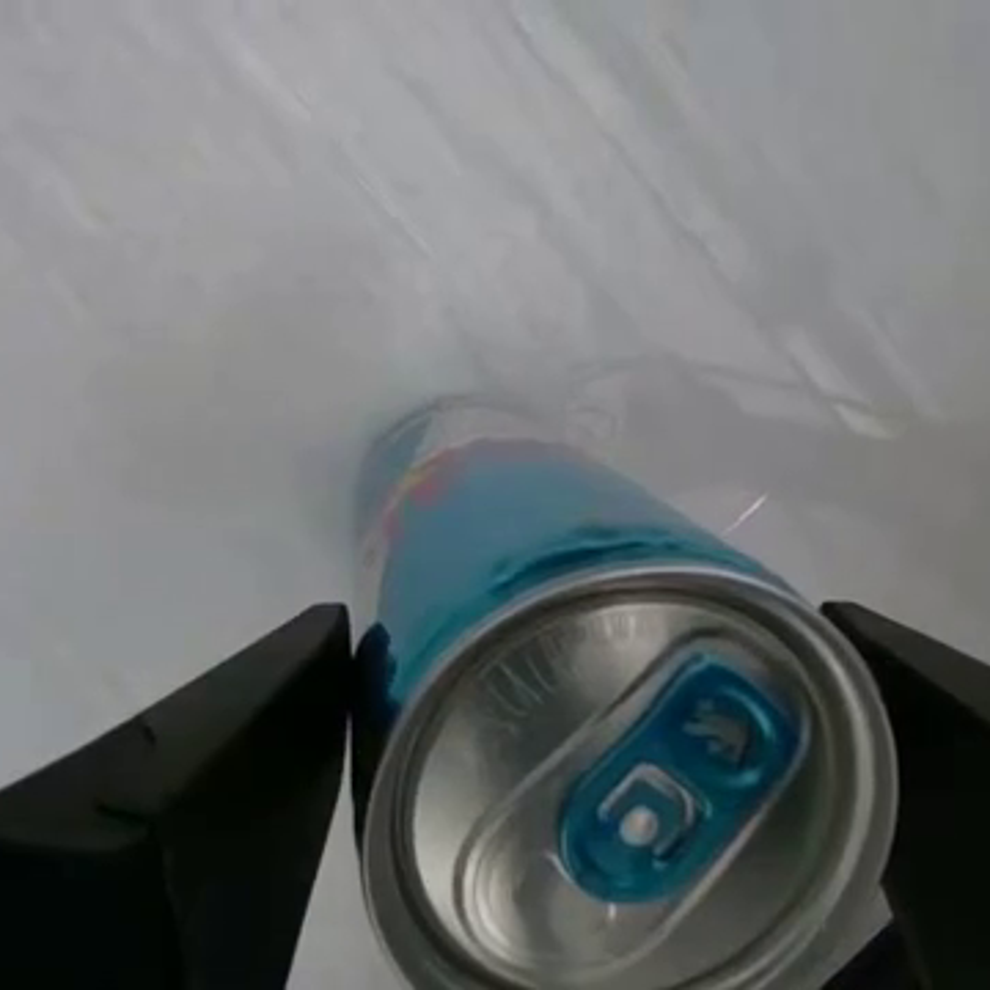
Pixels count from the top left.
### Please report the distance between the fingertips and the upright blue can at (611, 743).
2.6cm

